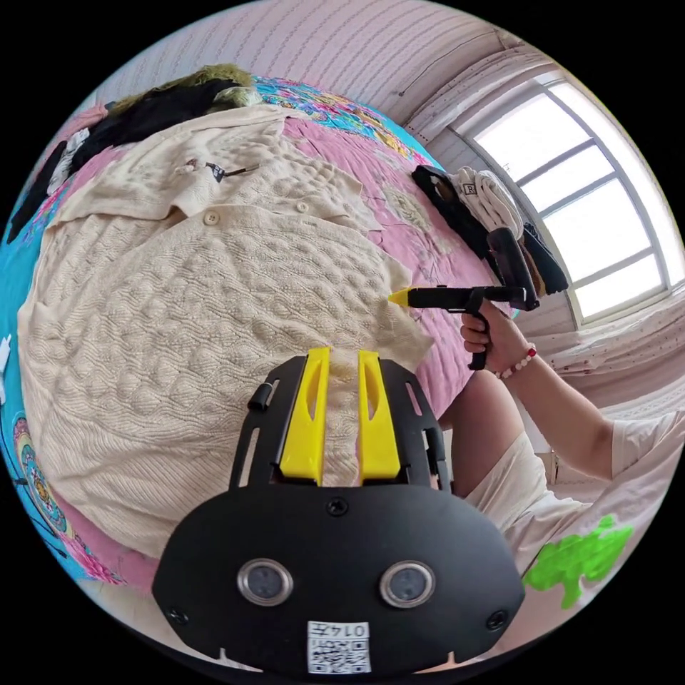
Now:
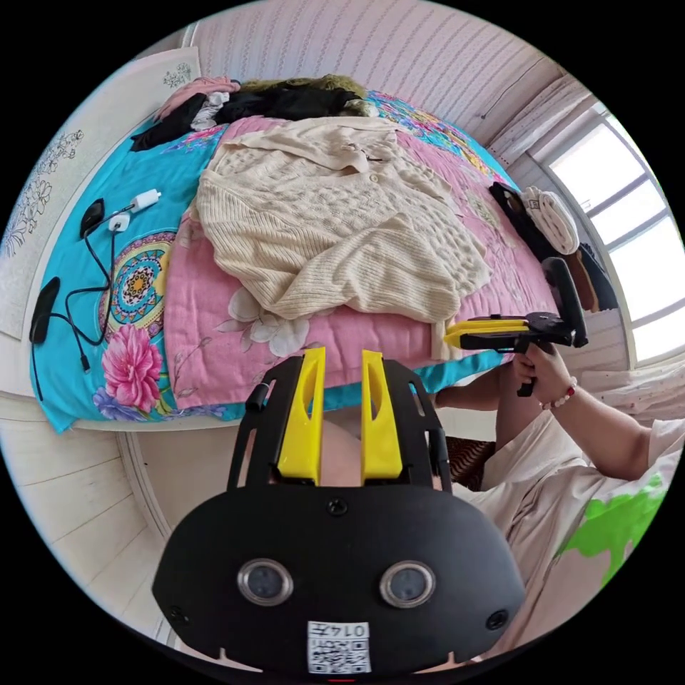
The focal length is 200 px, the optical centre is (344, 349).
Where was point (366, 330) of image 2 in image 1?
hidden
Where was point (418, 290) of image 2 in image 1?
hidden
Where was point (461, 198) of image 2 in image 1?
[376, 198]
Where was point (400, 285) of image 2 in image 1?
hidden
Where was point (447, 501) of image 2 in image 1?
on the gripper
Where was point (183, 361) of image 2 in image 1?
out of view
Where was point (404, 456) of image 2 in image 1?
on the gripper
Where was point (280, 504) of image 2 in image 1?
on the gripper
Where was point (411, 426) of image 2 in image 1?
on the gripper
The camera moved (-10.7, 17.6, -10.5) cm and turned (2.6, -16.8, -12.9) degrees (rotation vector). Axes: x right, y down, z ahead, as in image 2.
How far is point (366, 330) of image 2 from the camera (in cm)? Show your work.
In image 1: hidden, so can't triangulate
Depth by eye ≈ 25.9 cm
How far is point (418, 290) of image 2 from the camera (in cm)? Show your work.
In image 1: hidden, so can't triangulate
Depth by eye ≈ 27.5 cm
